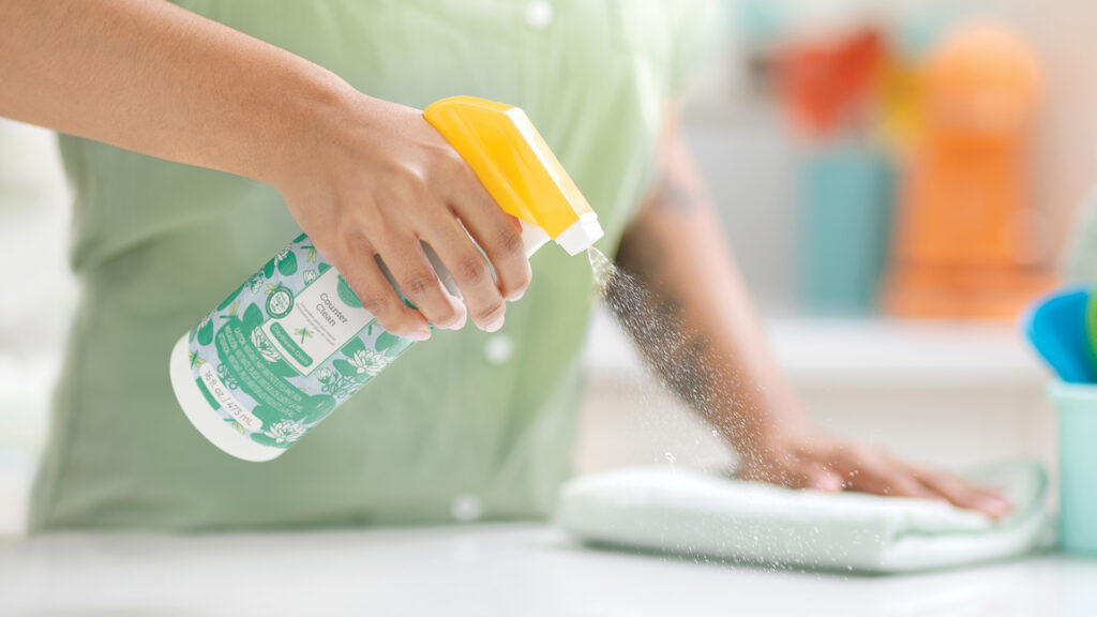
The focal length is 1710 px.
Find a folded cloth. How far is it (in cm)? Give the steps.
Position in the image: (802, 518)
Edge pixels: (556, 514), (1048, 527)
Apparent size = √((1048 − 556)² + (527 − 514)²) = 492 px
True size ≈ 27.1 cm
Depth = focal length × true size ÷ apparent size = 1710 × 27.1 ÷ 492 = 94.2 cm
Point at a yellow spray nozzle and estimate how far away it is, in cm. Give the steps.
Position in the image: (517, 171)
Edge pixels: (448, 99), (588, 246)
Apparent size = √((588 − 448)² + (246 − 99)²) = 203 px
True size ≈ 9.2 cm
Depth = focal length × true size ÷ apparent size = 1710 × 9.2 ÷ 203 = 77.5 cm
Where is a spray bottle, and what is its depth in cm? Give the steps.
Position in the image: (324, 317)
Edge pixels: (192, 423), (547, 149)
Apparent size = √((547 − 192)² + (423 − 149)²) = 448 px
True size ≈ 20.9 cm
Depth = focal length × true size ÷ apparent size = 1710 × 20.9 ÷ 448 = 79.8 cm
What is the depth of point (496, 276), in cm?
78.1
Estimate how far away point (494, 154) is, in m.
0.765
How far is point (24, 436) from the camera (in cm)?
117.3
